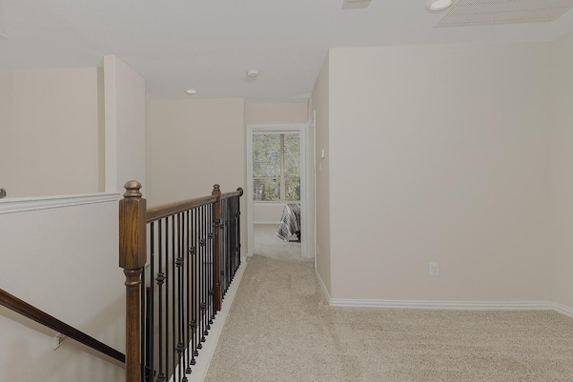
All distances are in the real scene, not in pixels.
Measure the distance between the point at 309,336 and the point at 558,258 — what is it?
2.16 m

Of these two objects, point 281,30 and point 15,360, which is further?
point 281,30

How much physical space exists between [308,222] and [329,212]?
176cm

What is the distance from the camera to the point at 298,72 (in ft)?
11.2

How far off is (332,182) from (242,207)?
2026mm

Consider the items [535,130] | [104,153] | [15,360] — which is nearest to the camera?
[15,360]

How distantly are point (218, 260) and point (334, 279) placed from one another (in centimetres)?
102

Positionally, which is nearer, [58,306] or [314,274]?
[58,306]

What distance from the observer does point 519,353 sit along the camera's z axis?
6.41 feet

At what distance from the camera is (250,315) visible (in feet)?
8.14

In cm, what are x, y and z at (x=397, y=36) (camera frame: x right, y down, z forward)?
(89, -124, 256)

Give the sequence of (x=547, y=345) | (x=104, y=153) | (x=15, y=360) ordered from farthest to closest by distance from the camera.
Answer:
(x=104, y=153), (x=547, y=345), (x=15, y=360)

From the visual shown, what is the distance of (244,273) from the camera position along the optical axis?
12.2ft

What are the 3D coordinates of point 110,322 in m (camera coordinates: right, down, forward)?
(-1.59, 1.19, 2.80)

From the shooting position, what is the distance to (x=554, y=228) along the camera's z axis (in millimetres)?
2640

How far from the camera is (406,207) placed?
2.72 m

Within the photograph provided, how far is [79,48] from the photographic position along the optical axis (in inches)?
107

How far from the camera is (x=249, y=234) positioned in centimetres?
464

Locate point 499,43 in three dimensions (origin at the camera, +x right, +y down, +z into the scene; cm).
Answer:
(177, -123, 267)

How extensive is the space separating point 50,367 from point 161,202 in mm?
2614

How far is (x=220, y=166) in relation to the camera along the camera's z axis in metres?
4.39

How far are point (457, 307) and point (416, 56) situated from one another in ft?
7.06

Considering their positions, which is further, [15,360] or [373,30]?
[373,30]
